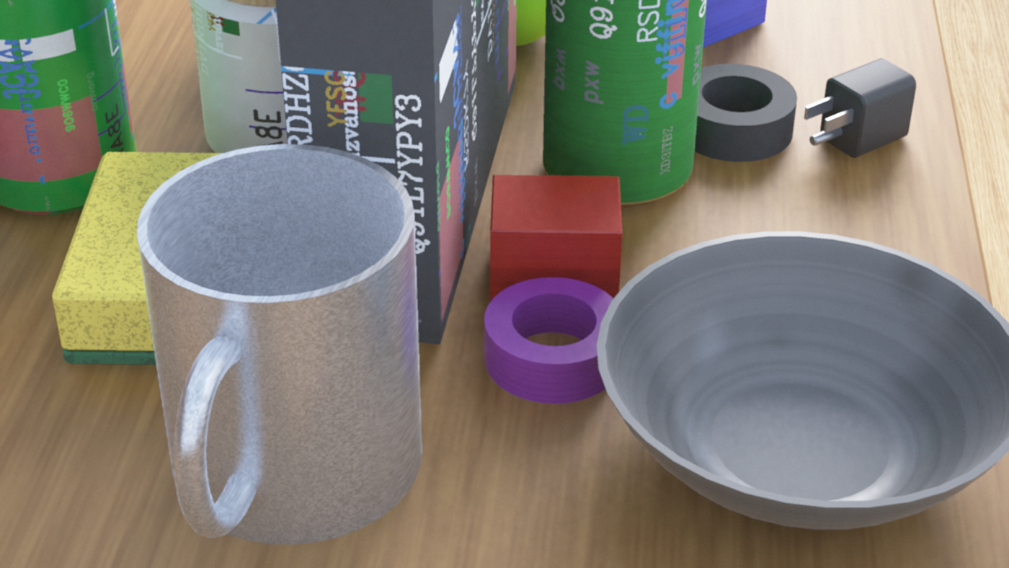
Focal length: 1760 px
farther from camera: the plug seen at (865, 108) or pixel (880, 293)? the plug seen at (865, 108)
farther from camera: pixel (176, 335) or pixel (799, 362)? pixel (799, 362)
farther from camera: pixel (434, 256) or pixel (488, 127)? pixel (488, 127)
Give me the direct distance from the plug seen at (865, 108) to the block seen at (556, 230). (in centimetres) ~17.3 cm
Roughly how far is pixel (424, 421) from pixel (488, 127) in the actual scene in centimetres? ~16.3 cm
Say the depth of the block seen at (556, 230). (in centimetres) ~67.8 cm
How far off is pixel (443, 117) from whoever took this picture in centimetres? ~63.5 cm
